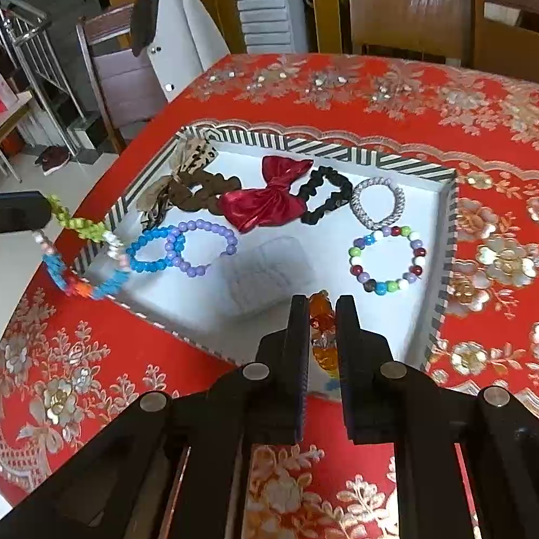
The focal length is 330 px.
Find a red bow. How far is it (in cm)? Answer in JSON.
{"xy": [274, 204], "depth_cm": 30.9}
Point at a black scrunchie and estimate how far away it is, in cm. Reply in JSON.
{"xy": [339, 197], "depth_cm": 31.0}
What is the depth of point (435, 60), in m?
0.898
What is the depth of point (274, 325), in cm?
25.6
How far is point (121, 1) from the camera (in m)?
0.876
